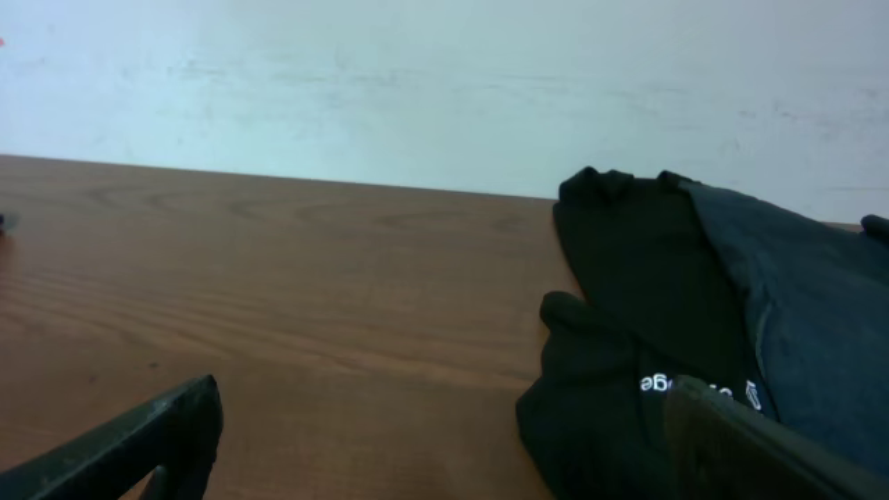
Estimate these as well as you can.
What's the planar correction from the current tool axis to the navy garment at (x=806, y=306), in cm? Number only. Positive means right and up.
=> (23.9, -8.5)
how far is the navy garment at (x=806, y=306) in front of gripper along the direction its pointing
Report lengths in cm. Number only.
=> 18.0
